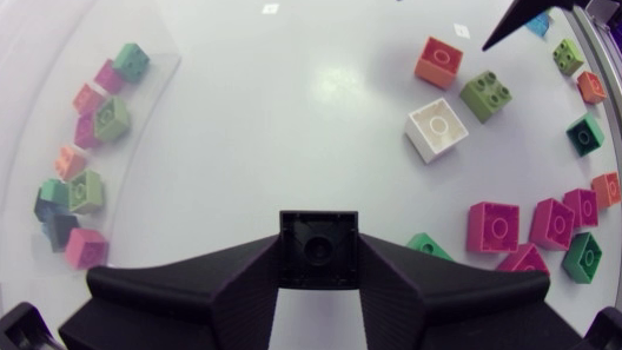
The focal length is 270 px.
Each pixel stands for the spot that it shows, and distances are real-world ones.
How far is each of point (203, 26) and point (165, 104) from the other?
100 millimetres

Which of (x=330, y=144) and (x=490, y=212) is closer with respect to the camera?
(x=490, y=212)

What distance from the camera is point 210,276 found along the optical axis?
0.170 ft

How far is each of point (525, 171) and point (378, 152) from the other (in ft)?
0.416

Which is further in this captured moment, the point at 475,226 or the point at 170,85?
the point at 170,85

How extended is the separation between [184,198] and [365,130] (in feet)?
0.471

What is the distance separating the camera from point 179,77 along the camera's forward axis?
0.725ft

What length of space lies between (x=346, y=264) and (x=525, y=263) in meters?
0.134

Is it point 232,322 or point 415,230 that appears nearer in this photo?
point 232,322

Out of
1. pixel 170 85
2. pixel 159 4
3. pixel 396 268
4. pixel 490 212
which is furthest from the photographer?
pixel 159 4

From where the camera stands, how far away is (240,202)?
180mm

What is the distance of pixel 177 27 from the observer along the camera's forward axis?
9.68 inches

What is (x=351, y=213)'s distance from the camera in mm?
104

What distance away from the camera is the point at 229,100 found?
20.5 centimetres

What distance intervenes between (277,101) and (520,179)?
0.202 meters

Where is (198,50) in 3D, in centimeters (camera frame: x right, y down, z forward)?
(-11.3, -12.3, 22.9)

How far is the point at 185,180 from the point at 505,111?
0.269 meters

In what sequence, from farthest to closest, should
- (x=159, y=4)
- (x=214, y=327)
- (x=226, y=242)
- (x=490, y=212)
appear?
1. (x=159, y=4)
2. (x=226, y=242)
3. (x=490, y=212)
4. (x=214, y=327)

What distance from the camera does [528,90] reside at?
182 millimetres

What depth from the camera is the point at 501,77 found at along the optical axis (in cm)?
18.8

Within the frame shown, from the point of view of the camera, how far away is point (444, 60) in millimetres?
179

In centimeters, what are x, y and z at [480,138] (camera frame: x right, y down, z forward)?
(13.0, -2.8, 17.5)

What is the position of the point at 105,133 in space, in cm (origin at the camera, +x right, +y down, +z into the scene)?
(-15.9, -3.1, 16.0)
